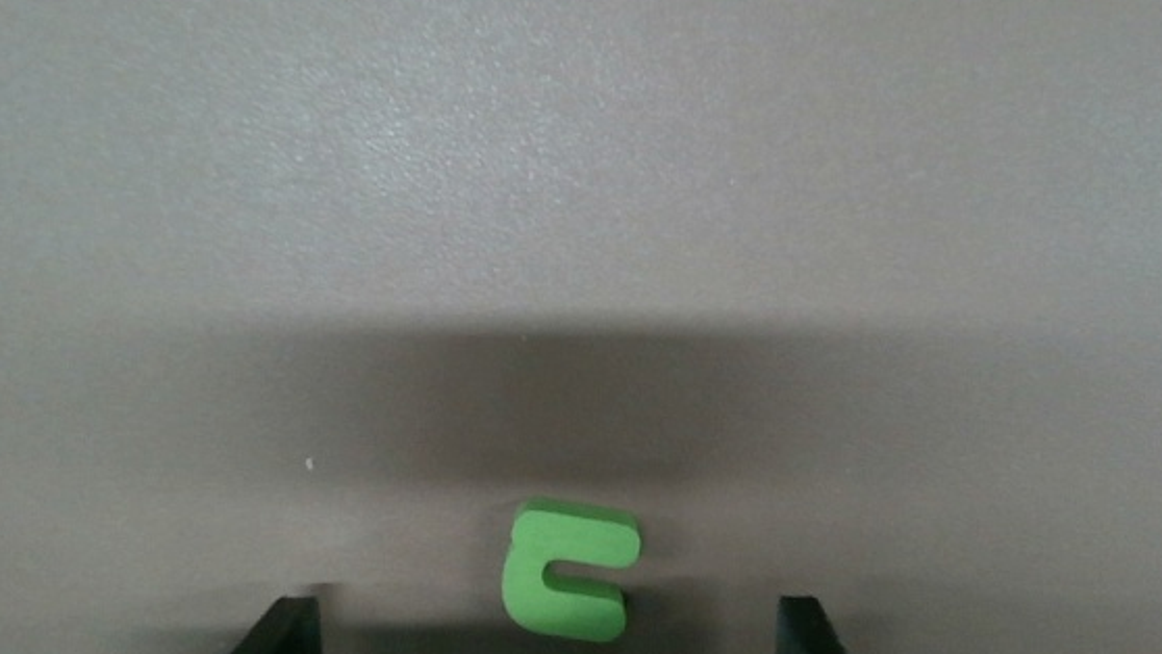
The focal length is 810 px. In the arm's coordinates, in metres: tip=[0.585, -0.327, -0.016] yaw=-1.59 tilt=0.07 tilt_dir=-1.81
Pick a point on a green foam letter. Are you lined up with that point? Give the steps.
Green foam letter: at (529, 571)
Where the gripper would land: (549, 616)
Gap right in the picture: about -0.003 m
Gap up in the picture: about 0.015 m
Picture right, in the arm's axes = (cos(yaw), sin(yaw)) = (cos(-1.59), sin(-1.59)) = (-0.019, -1.000)
Picture up, in the arm's axes = (-sin(yaw), cos(yaw)) = (1.000, -0.019)
Move = gap right * picture right + gap up * picture up = -0.003 * (-0.019, -1.000) + 0.015 * (1.000, -0.019) = (0.015, 0.003) m
Goal = tip + move = (0.585, -0.327) + (0.015, 0.003) = (0.600, -0.324) m
Length of the move = sqrt(0.015^2 + 0.003^2) = 0.015 m
Lined up (within 0.02 m)? 0.015 < 0.02, so yes
